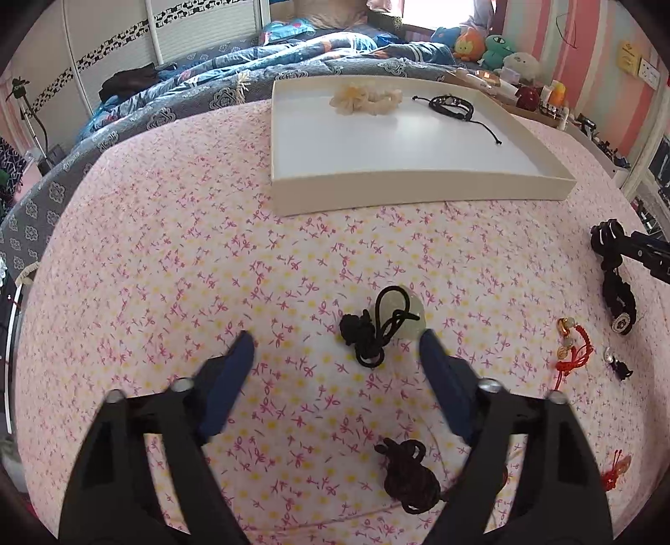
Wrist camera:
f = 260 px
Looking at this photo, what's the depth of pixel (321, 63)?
About 55.0 cm
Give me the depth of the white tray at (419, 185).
About 17.4 cm
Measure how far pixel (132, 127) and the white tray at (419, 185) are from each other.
About 69.9 cm
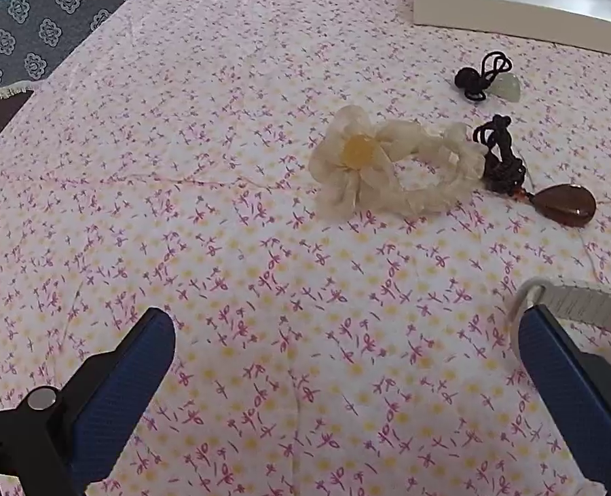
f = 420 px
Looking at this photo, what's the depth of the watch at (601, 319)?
About 15.5 cm
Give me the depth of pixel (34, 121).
About 28.9 cm
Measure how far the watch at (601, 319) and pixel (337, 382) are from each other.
About 12.2 cm
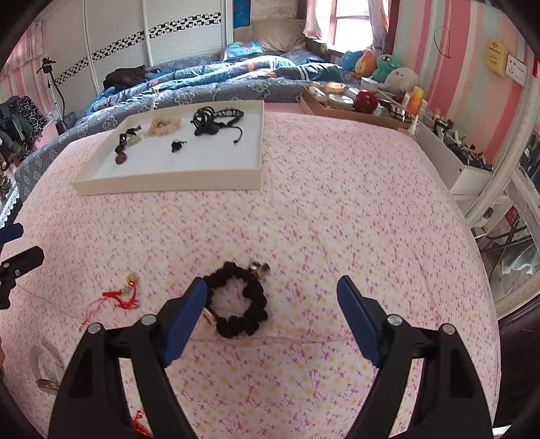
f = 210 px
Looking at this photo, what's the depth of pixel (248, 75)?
About 104.1 cm
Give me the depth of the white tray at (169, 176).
About 23.6 cm
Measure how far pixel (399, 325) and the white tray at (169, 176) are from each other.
About 26.7 cm
